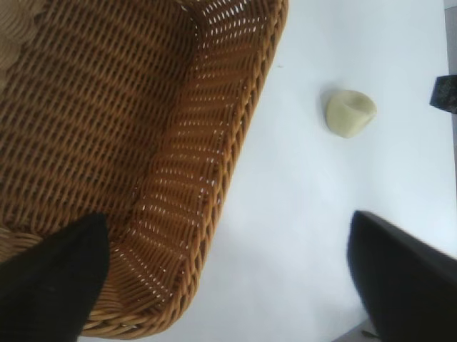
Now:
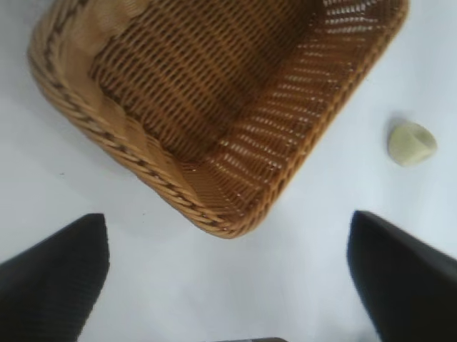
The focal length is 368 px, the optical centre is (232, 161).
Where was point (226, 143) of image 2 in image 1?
[143, 207]
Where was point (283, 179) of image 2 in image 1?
[205, 241]
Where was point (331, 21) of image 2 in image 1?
[216, 30]
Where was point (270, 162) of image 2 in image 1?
[189, 221]
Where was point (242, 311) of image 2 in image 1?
out of view
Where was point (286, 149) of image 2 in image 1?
[199, 201]
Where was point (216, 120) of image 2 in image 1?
[123, 185]
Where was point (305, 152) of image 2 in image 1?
[221, 201]
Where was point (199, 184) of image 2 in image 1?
[121, 270]
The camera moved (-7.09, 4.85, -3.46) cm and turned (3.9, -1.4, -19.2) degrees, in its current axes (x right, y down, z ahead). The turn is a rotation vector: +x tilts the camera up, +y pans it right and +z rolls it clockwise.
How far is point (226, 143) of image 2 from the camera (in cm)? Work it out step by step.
In image 1: (143, 207)
Lens distortion: small
Without the rotation = (143, 207) rotated by (-3.9, 1.4, 19.2) degrees = (137, 201)
Parallax in x = 137 - 226 = -89 px
Pixels from centre = 137 - 232 = -95 px
Depth = (focal length * move right - pixels from centre * move ahead) / parallax = (368 * (-7.09) - (-95) * (-3.46)) / (-89) = (-2609.12 - 328.7) / (-89) = -2937.82 / (-89) = 33.0 cm
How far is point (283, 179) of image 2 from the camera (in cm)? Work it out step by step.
In image 1: (205, 241)
Lens distortion: small
Without the rotation = (205, 241) rotated by (-3.9, 1.4, 19.2) degrees = (184, 255)
Parallax in x = 184 - 283 = -99 px
Pixels from centre = 184 - 232 = -48 px
Depth = (focal length * move right - pixels from centre * move ahead) / parallax = (368 * (-7.09) - (-48) * (-3.46)) / (-99) = (-2609.12 - 166.08) / (-99) = -2775.2 / (-99) = 28.0 cm
